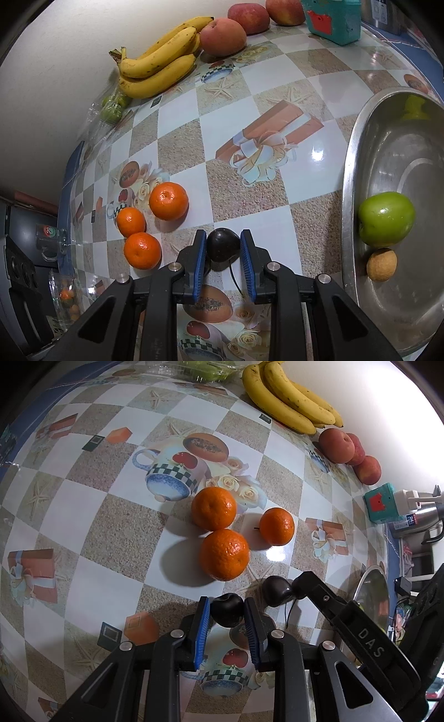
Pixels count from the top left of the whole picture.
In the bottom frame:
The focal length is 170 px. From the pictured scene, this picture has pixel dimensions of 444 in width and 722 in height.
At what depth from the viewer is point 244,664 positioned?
0.144 meters

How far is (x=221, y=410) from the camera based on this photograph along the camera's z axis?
0.172 m

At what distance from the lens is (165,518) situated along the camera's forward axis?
0.139 metres

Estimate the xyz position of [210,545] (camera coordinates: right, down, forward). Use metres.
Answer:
(-0.010, -0.007, 0.118)

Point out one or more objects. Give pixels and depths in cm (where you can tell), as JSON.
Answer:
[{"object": "steel kettle", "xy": [416, 520]}, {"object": "dark cherry", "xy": [228, 608], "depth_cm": 11.8}]

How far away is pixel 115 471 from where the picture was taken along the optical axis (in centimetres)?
12.5

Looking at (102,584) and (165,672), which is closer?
(165,672)

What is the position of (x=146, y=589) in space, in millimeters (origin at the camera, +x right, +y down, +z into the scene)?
(-64, 27, 126)

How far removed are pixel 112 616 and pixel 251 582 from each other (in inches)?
5.10

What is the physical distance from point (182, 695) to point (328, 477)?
14.11 inches

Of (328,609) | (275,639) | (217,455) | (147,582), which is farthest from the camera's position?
(217,455)

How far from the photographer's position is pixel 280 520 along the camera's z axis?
5.55 inches

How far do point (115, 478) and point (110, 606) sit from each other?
0.116m

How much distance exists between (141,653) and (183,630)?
0.026m

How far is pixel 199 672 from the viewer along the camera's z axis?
128 millimetres

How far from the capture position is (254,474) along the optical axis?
175mm

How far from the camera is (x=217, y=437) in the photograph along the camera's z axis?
0.165 metres

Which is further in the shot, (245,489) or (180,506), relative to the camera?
(245,489)
